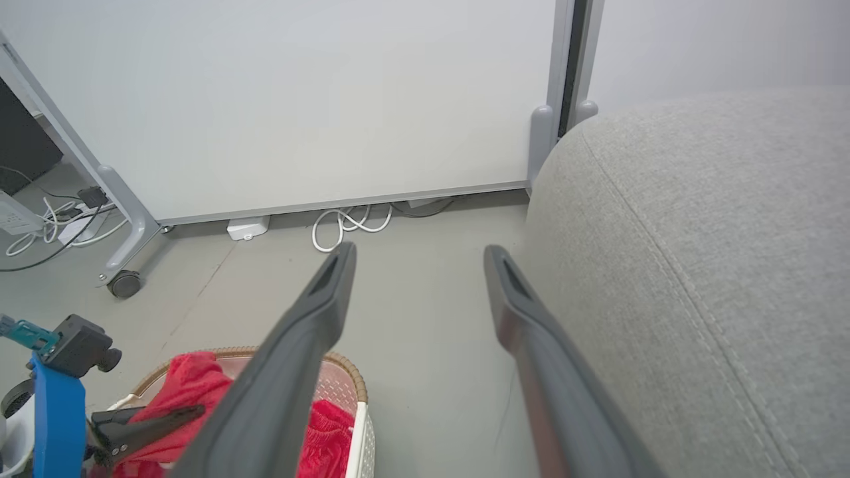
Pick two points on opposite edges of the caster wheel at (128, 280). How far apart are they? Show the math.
Actual size ≈ 6.6 cm
Edges: (114, 295), (137, 272)
Apparent size = √((137 − 114)² + (295 − 272)²) = 33 px
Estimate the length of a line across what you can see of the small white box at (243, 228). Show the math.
Actual size ≈ 9.9 cm
Edges: (227, 231), (267, 226)
Apparent size = √((267 − 227)² + (231 − 226)²) = 40 px
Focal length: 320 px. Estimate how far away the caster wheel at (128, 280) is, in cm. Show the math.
Depth = focal length × actual size / apparent size = 320 × 6.6 / 33 = 64.0 cm
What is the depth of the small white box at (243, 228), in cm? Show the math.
Depth = focal length × actual size / apparent size = 320 × 9.9 / 40 = 79.2 cm
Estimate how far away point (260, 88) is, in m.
0.581
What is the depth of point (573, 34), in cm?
52.4
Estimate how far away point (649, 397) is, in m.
0.163
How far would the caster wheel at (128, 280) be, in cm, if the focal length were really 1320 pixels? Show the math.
Depth = focal length × actual size / apparent size = 1320 × 6.6 / 33 = 264.0 cm
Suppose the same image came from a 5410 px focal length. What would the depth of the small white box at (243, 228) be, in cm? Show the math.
Depth = focal length × actual size / apparent size = 5410 × 9.9 / 40 = 1339.0 cm
